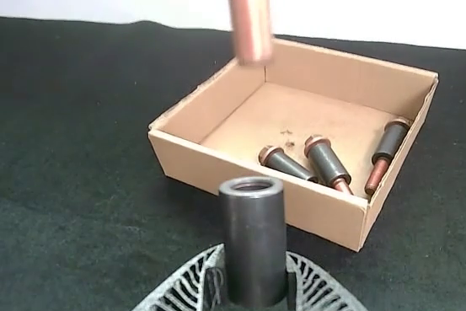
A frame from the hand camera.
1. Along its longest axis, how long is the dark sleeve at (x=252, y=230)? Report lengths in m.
0.042 m
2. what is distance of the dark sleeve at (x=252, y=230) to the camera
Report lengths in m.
0.112 m
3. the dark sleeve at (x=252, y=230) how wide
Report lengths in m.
0.019 m
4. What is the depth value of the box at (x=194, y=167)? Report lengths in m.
0.265 m
